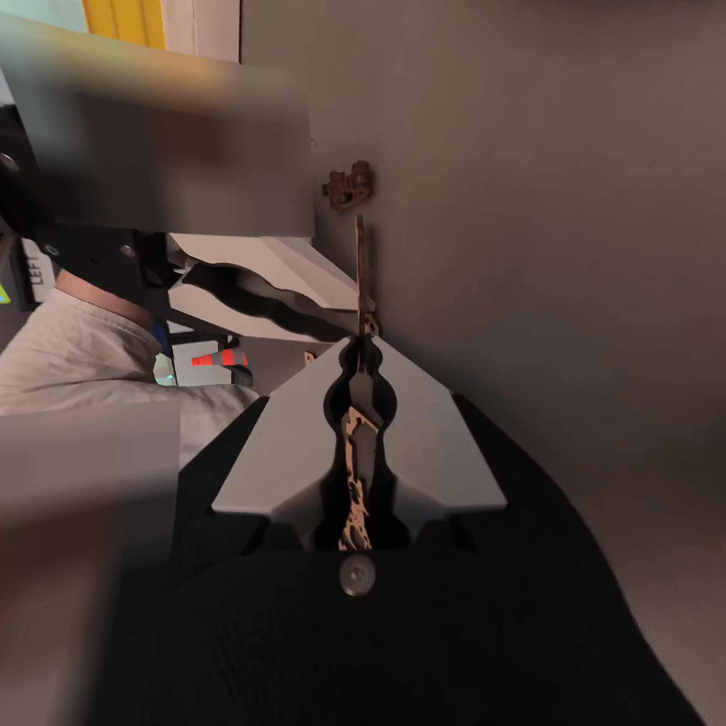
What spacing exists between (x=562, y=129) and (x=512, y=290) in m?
0.043

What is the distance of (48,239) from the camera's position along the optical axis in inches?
5.47

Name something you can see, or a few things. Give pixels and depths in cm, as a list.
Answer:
- long thin wooden strip (360,271): 14.4 cm

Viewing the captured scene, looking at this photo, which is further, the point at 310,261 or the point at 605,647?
the point at 310,261

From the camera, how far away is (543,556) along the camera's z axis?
0.056m

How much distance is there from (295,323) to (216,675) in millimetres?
141

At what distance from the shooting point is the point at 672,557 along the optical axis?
7.7 centimetres

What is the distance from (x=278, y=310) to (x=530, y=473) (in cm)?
13.7

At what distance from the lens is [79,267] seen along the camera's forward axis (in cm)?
15.0

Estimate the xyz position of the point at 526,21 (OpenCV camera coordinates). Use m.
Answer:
(0.044, -0.093, 0.083)

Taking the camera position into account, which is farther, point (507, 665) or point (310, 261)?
point (310, 261)

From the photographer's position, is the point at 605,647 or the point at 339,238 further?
the point at 339,238

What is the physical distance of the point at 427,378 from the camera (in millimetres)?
103

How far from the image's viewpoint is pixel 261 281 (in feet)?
0.565

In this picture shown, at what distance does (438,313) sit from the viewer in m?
0.127

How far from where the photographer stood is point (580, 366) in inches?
3.41

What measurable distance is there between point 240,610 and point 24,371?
47.5 cm

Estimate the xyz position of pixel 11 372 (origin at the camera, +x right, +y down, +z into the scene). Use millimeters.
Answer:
(-396, 11, 344)
